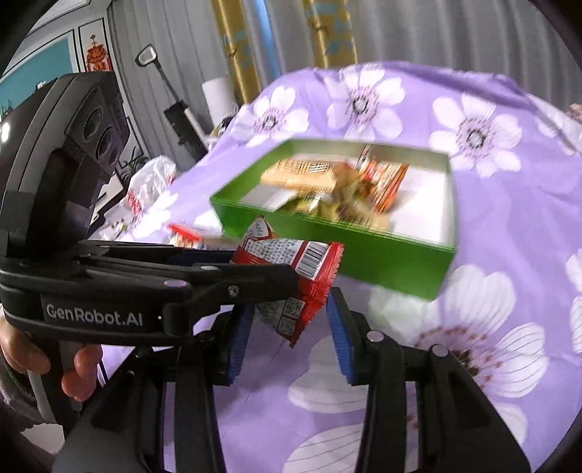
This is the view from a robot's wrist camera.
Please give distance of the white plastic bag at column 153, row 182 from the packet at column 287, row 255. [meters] approx 0.856 meters
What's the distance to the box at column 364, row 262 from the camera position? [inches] It's about 7.6 inches away.
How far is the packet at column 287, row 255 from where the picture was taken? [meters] 0.119 meters.
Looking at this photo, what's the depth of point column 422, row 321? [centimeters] Roughly 16.5 centimeters.
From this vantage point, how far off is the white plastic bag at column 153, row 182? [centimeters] 74.0 centimeters or so.
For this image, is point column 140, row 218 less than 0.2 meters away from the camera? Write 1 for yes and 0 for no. 0
